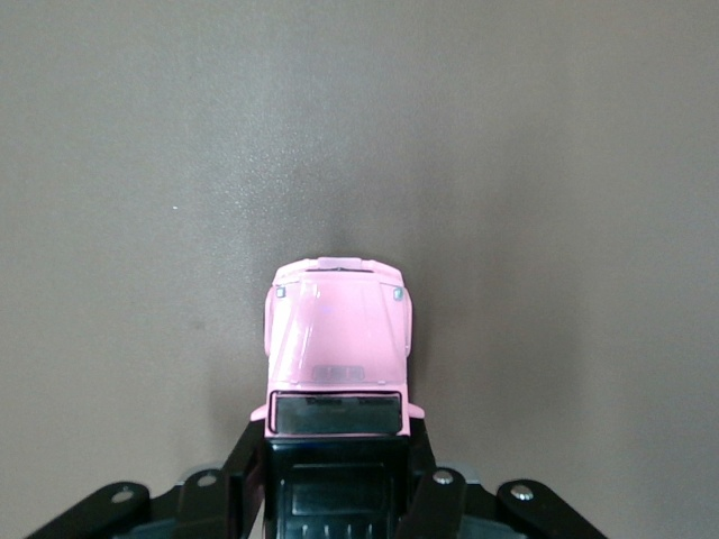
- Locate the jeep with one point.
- column 337, row 337
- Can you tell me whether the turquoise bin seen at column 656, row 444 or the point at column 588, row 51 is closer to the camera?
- Not visible.
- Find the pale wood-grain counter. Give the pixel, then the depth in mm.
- Not found.
